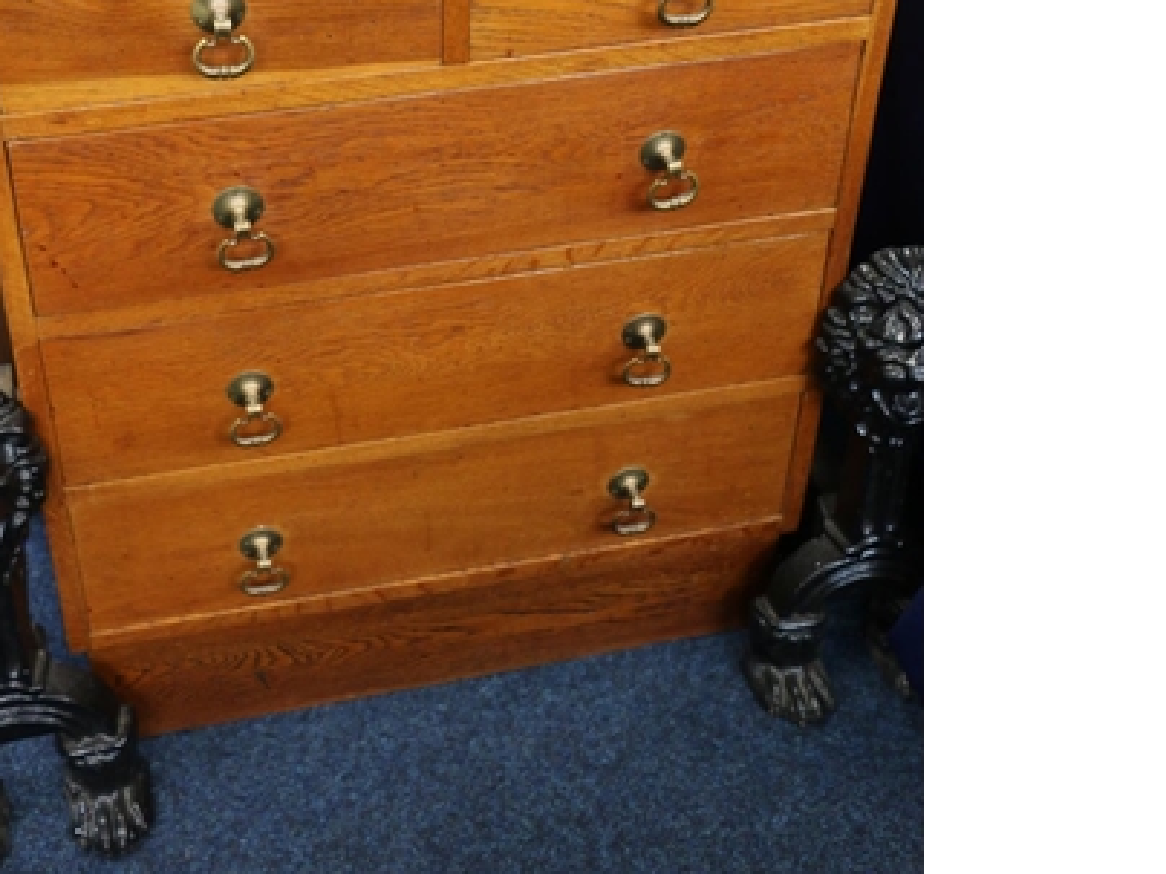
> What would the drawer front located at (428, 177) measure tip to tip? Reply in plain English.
Roughly 0.70 meters at its longest.
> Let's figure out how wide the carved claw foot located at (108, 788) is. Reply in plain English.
Approximately 0.08 meters.
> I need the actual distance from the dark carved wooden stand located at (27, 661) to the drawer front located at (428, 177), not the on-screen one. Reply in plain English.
Just about 0.60 meters.
